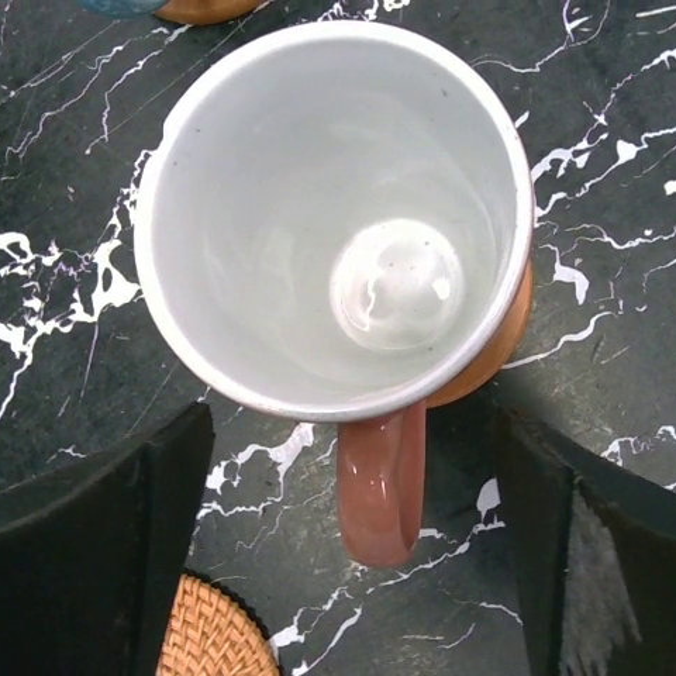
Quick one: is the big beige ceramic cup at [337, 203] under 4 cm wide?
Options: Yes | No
No
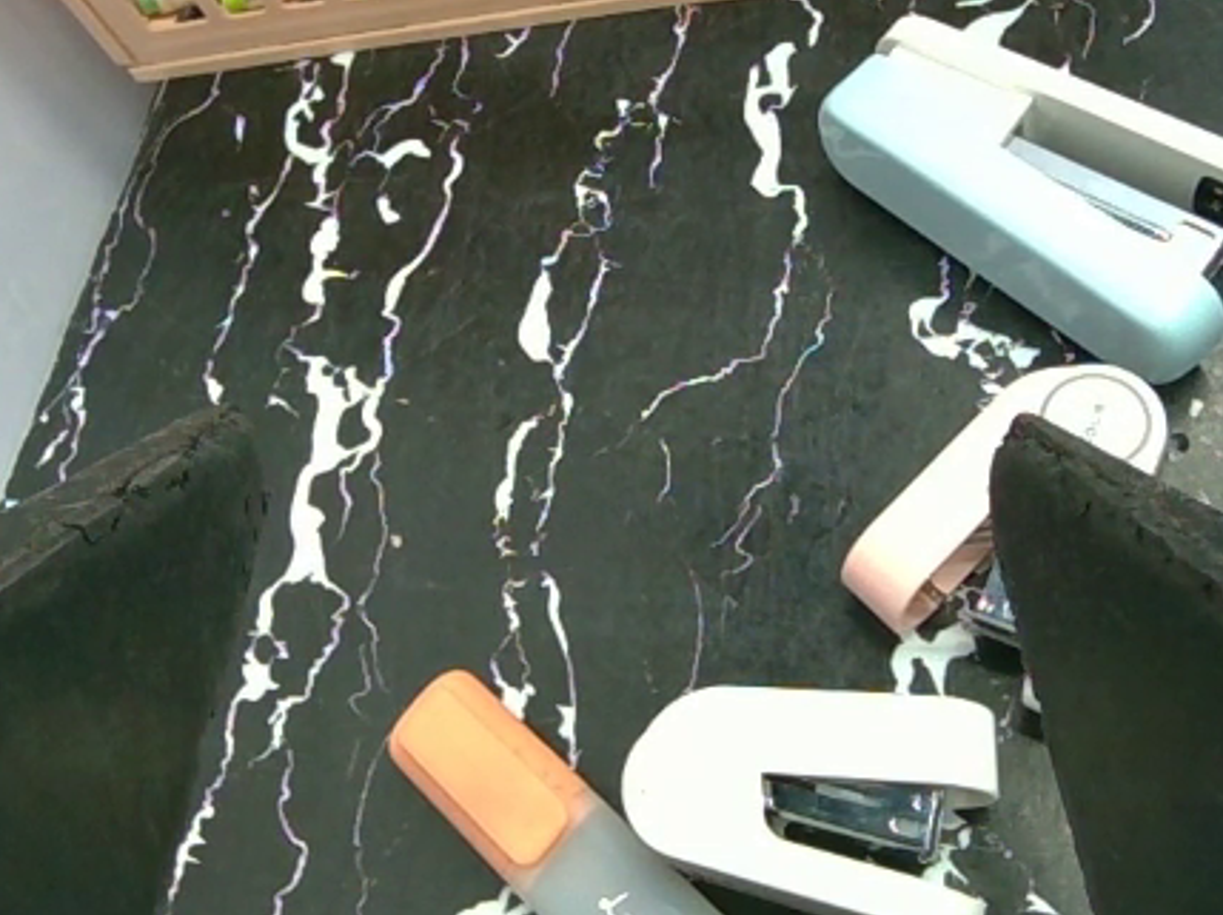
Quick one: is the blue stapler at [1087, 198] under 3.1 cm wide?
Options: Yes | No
No
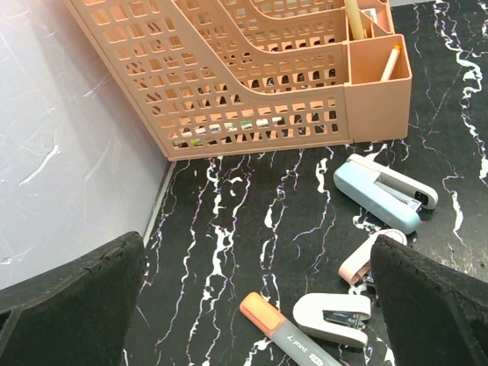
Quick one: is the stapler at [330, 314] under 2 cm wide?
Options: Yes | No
No
